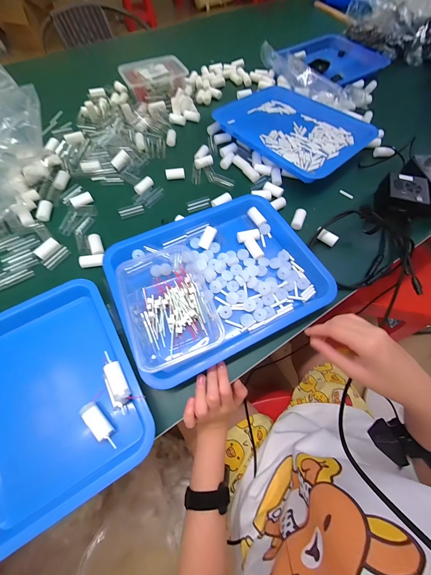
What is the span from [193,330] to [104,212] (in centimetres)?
31.7

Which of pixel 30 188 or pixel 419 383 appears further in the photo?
pixel 30 188

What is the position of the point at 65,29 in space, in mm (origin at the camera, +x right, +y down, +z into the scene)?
(-729, -1254, 1096)

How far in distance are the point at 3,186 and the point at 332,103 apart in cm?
81.4

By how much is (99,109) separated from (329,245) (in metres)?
0.683

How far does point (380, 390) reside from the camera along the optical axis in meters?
0.263

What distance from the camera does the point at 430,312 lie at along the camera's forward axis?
75.5cm

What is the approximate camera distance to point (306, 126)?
0.578 metres

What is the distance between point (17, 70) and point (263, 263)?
1.599 meters

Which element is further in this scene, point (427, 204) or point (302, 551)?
point (427, 204)

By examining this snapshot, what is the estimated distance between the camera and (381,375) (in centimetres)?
25.6

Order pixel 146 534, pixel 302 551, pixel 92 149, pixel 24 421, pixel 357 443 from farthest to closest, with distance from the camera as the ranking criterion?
pixel 146 534 → pixel 92 149 → pixel 357 443 → pixel 24 421 → pixel 302 551

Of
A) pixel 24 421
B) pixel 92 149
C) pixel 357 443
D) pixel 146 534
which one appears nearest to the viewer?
pixel 24 421

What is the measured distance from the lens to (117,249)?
0.398 m

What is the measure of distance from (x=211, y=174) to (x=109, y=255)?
0.967 feet

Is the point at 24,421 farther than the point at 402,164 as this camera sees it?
No

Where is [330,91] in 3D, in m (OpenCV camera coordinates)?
(0.309, -0.524, 0.603)

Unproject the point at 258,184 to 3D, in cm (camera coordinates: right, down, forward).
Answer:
(9.5, -22.5, 49.5)

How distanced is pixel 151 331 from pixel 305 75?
2.428 feet

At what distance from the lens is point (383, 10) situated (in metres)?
0.728

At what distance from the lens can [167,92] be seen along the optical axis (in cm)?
63.9

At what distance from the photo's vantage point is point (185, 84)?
64.7 cm

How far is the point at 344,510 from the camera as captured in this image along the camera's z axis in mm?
236
